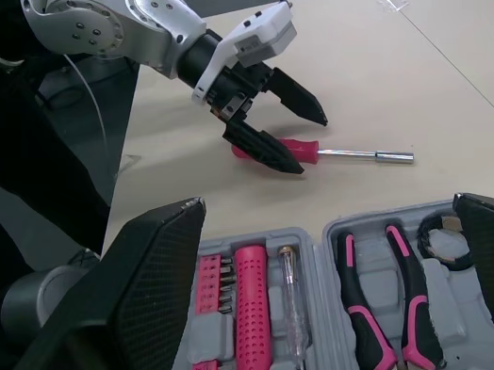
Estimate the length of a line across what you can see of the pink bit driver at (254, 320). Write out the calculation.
Actual size ≈ 2.2 cm
Opposite edges: (236, 321), (270, 320)
Apparent size = √((270 − 236)² + (321 − 320)²) = 34 px
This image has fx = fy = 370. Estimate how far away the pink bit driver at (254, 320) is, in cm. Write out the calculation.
Depth = focal length × actual size ÷ apparent size = 370 × 2.2 ÷ 34 = 23.9 cm
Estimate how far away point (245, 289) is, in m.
0.252
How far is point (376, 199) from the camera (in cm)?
32.7
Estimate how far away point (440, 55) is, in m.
0.470
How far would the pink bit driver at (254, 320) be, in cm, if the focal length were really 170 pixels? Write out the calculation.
Depth = focal length × actual size ÷ apparent size = 170 × 2.2 ÷ 34 = 11.0 cm
